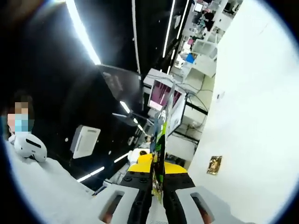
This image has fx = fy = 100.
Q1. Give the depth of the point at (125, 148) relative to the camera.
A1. 528 cm

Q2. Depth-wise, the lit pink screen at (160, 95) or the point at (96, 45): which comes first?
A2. The lit pink screen at (160, 95)

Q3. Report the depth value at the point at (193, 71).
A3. 322 cm

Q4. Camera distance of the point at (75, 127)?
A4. 194 cm

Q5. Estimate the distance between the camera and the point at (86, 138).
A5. 212 cm

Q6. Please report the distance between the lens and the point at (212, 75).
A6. 237 cm

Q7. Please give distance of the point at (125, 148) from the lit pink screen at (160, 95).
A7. 523 cm

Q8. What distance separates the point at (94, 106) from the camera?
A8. 237 cm

